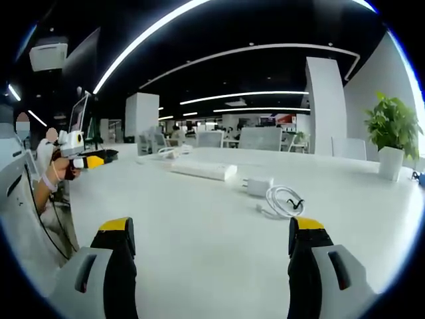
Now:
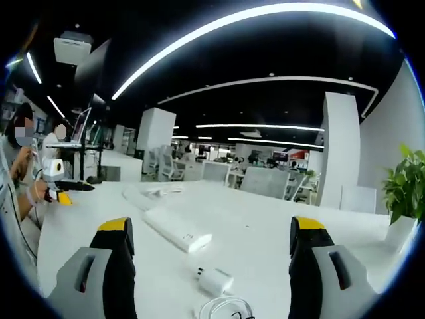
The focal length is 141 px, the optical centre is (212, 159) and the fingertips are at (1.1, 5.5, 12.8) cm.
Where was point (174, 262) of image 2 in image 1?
[217, 187]
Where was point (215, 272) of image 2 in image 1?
[258, 177]
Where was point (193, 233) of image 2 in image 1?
[223, 165]
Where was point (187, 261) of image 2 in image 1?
[227, 185]
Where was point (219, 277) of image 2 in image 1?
[263, 178]
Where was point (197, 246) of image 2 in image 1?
[229, 175]
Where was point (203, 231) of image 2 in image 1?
[229, 164]
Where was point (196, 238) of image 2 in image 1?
[228, 167]
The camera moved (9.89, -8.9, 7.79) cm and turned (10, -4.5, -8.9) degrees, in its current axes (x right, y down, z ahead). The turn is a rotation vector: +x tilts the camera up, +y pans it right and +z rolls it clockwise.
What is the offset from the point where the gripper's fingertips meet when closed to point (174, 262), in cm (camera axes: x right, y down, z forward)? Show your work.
In image 1: (217, 187)
Lens distortion: too large to triangulate
Depth by eye ≈ 22.6 cm
Right of the camera ≈ -7.7 cm
Down from the camera ≈ 21.3 cm
From the fingertips = (right, down, depth) - fingertips = (-7.7, 21.3, 22.6) - (1.1, 5.5, 12.8) = (-8.8, 15.8, 9.8) cm
Is that point where the fingertips would close? no
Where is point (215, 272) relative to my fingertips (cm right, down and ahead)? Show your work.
In image 1: (258, 177)
Lens distortion: too large to triangulate
Depth by eye ≈ 17.4 cm
Right of the camera ≈ 0.5 cm
Down from the camera ≈ 18.6 cm
From the fingertips = (right, down, depth) - fingertips = (0.5, 18.6, 17.4) - (1.1, 5.5, 12.8) = (-0.6, 13.1, 4.6) cm
Is that point where the fingertips would close? no
